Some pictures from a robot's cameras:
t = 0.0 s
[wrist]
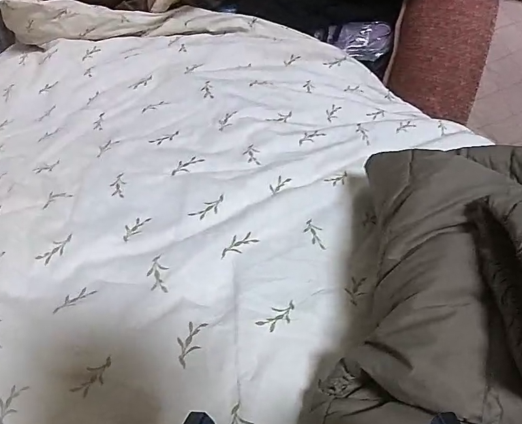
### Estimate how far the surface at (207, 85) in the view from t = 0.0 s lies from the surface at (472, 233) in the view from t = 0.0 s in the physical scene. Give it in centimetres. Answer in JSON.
{"estimate_cm": 29.2}

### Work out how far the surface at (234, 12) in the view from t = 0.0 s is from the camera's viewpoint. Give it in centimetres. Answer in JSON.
{"estimate_cm": 51.4}

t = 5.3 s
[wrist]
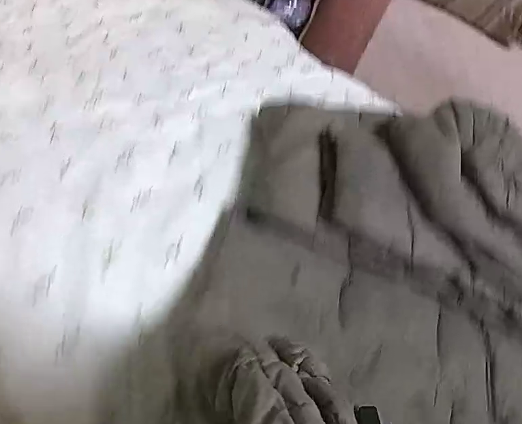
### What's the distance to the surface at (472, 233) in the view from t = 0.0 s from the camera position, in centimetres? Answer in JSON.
{"estimate_cm": 20.2}

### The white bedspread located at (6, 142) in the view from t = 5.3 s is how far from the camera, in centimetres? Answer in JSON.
{"estimate_cm": 33.5}

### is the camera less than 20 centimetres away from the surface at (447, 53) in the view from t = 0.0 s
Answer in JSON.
{"estimate": false}

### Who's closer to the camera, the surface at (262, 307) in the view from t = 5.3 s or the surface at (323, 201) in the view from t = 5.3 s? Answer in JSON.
{"estimate": "surface at (262, 307) in the view from t = 5.3 s"}

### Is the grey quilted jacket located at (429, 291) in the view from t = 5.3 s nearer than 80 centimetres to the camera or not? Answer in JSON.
{"estimate": true}

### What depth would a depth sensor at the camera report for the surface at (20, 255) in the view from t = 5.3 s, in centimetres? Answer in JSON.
{"estimate_cm": 26.6}

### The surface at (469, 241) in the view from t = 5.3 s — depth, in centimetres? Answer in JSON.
{"estimate_cm": 34.1}

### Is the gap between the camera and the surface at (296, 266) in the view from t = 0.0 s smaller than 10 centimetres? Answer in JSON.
{"estimate": false}

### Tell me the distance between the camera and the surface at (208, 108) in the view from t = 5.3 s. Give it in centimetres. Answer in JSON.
{"estimate_cm": 45.8}

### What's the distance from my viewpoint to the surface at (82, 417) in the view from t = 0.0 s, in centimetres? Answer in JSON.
{"estimate_cm": 16.7}

